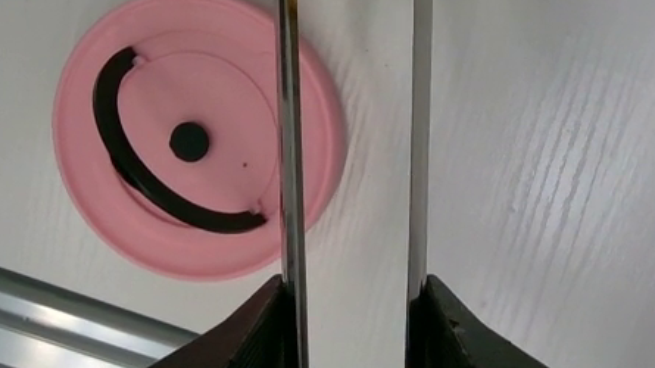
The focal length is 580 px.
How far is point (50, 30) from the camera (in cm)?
25.4
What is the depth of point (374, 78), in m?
0.24
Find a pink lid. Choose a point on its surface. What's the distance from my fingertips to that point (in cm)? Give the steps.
Where the fingertips would meet: pixel (353, 282), depth: about 14.9 cm
Pink lid: pixel (199, 80), depth: about 23.6 cm
Ahead = object depth - fingertip depth = 23.6 - 14.9 = 8.7 cm
Right of the fingertips: about -6.5 cm
Down from the fingertips: about -7.1 cm
Straight-line distance = sqrt(ahead^2 + right^2 + down^2) = sqrt(8.7^2 + (-6.5)^2 + (-7.1)^2) = 13.0 cm
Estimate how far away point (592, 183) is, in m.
0.24
